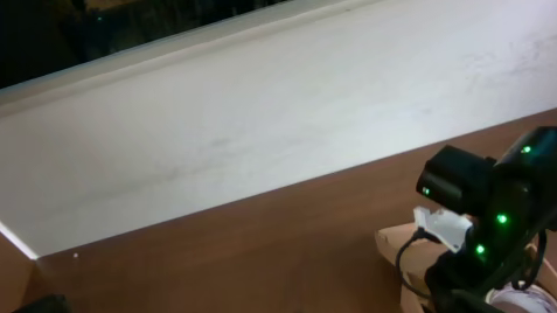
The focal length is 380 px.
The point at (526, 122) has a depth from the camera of 899 mm.
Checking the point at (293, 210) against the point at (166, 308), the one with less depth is the point at (166, 308).
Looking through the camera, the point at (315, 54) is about 712 mm away.
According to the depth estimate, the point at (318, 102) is 773 mm from the camera.
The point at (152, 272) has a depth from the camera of 775 mm.
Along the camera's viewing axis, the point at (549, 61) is 831 mm out.
